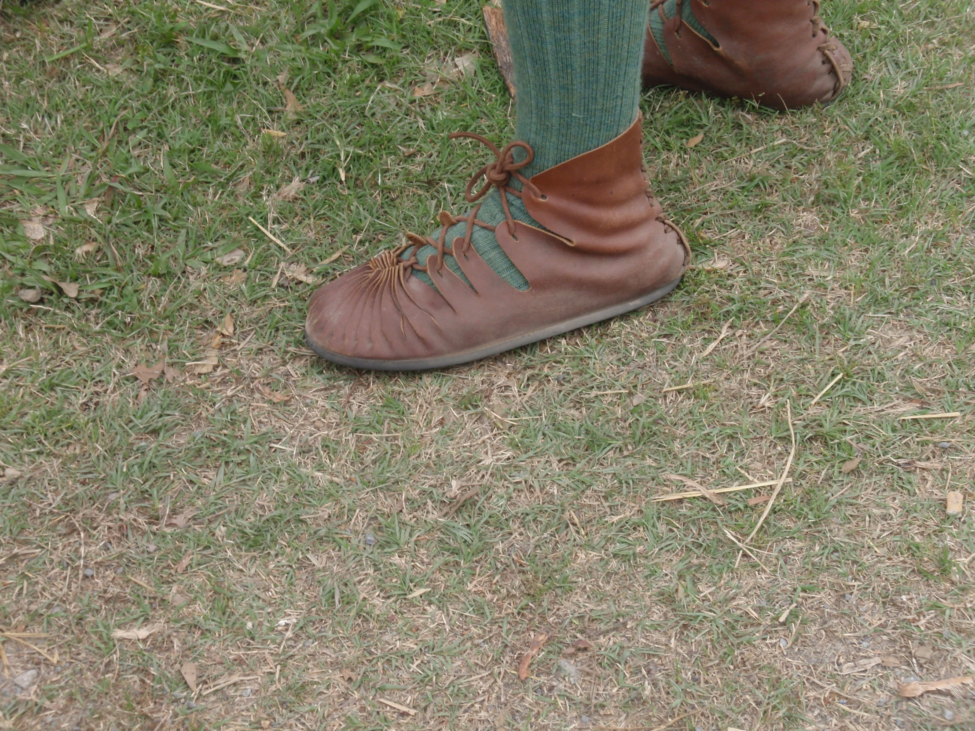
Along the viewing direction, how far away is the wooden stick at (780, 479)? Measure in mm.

I'd estimate 747 millimeters.

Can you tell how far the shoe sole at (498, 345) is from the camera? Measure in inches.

I'd say 31 inches.

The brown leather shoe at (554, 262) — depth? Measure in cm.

77 centimeters, roughly.

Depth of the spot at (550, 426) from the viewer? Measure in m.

I'd say 0.78 meters.

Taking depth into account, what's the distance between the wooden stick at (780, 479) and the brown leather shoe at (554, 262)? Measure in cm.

Approximately 22 centimeters.

